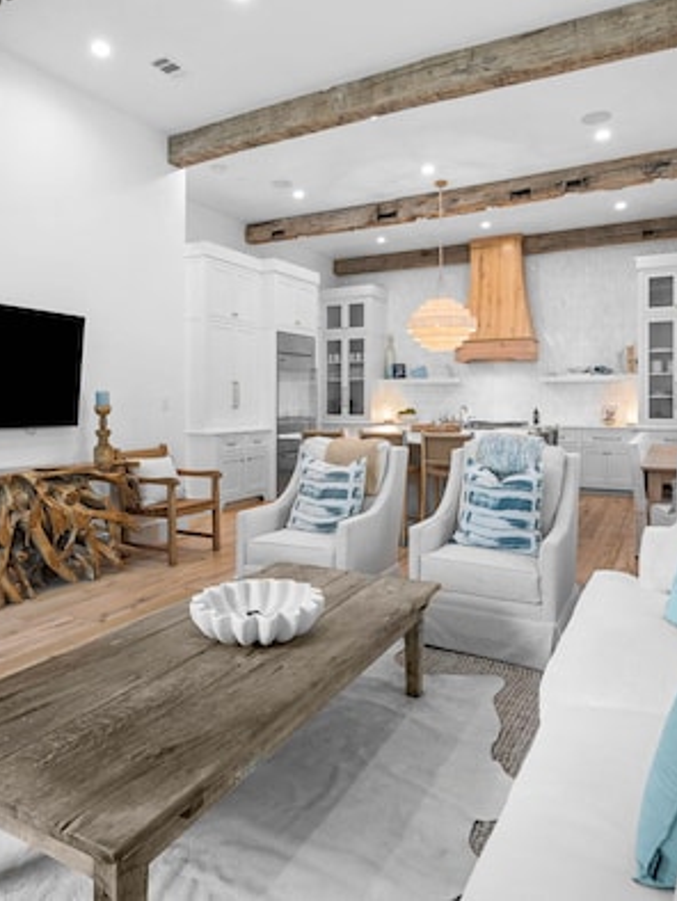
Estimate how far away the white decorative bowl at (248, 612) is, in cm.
190.7
